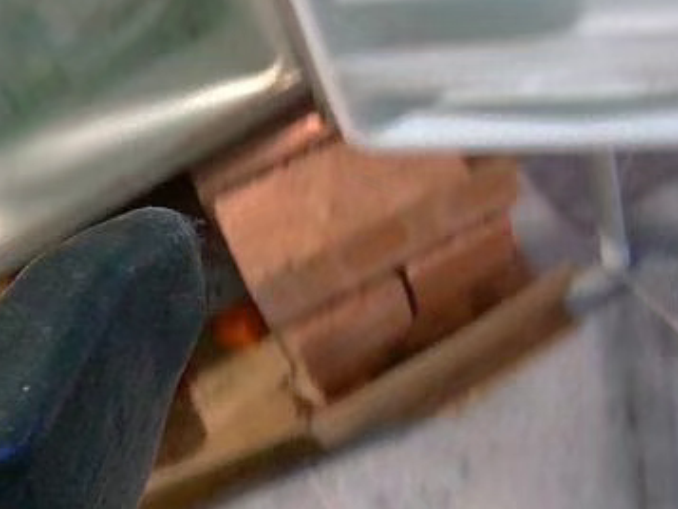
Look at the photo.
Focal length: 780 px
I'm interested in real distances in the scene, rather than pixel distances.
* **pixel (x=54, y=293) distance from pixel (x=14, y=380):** 11 mm.
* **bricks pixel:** (x=356, y=263)
